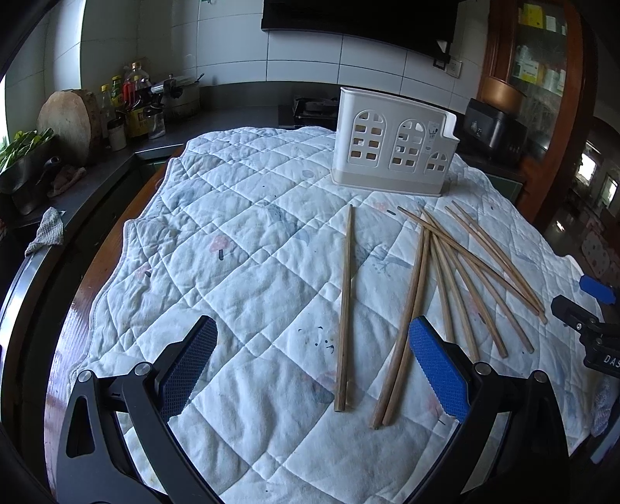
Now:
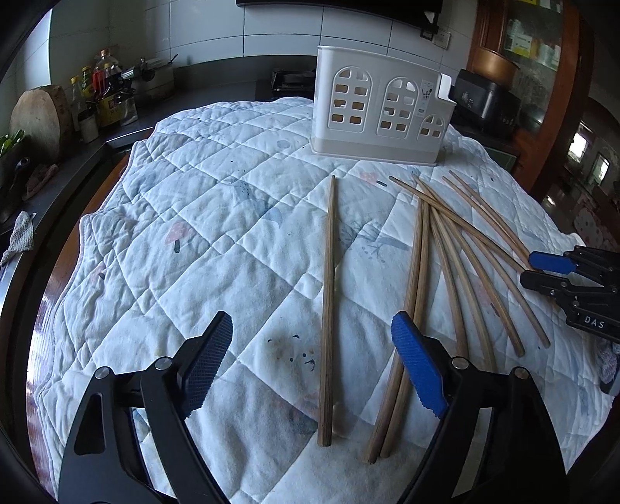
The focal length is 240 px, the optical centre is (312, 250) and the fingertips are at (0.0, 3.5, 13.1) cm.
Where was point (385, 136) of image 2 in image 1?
[396, 171]
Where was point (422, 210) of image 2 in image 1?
[423, 236]
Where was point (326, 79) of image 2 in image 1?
[347, 120]
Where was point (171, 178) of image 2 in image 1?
[209, 196]
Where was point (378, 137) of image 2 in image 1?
[389, 172]
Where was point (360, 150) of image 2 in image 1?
[374, 182]
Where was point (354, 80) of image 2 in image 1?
[371, 122]
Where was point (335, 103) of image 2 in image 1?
[354, 141]
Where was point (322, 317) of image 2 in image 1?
[340, 314]
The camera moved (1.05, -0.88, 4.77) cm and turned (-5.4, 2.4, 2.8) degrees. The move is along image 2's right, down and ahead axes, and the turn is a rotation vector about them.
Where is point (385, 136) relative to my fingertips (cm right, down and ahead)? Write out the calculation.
Same point in image 1: (396, 171)
Lens distortion: too large to triangulate
Depth ≈ 27.2 cm
Right of the camera ≈ 9.3 cm
Down from the camera ≈ -14.6 cm
Offset = (right, down, depth) - fingertips = (9.3, -14.6, 27.2) - (0.0, 3.5, 13.1) = (9.3, -18.1, 14.1) cm
Would closing now pinch that exact spot? no
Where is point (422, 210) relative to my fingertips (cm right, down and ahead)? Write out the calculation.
Same point in image 1: (423, 236)
Lens distortion: too large to triangulate
Depth ≈ 22.2 cm
Right of the camera ≈ 11.0 cm
Down from the camera ≈ -4.1 cm
Offset = (right, down, depth) - fingertips = (11.0, -4.1, 22.2) - (0.0, 3.5, 13.1) = (11.0, -7.6, 9.1) cm
Would closing now pinch that exact spot? no
